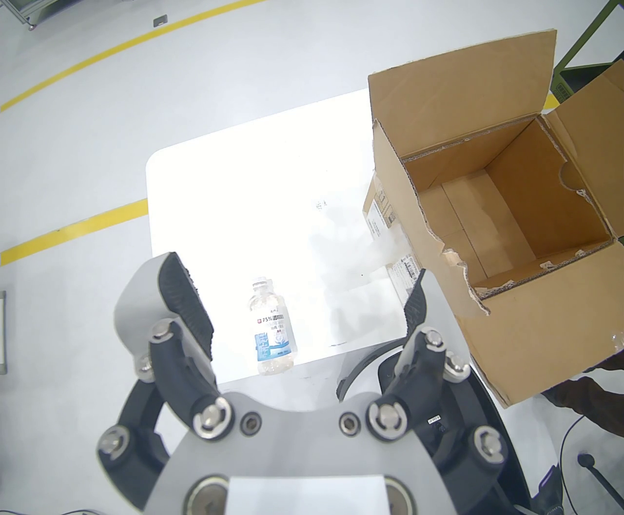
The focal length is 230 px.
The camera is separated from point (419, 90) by 0.283 metres.
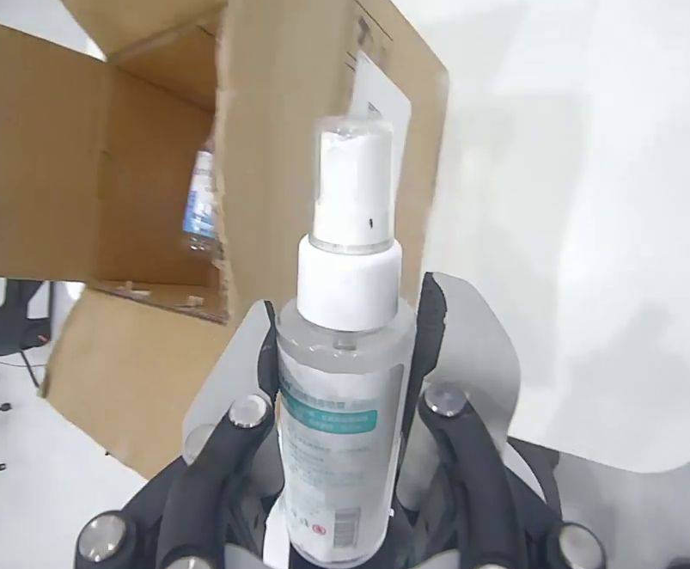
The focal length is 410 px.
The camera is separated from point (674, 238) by 0.272 metres.
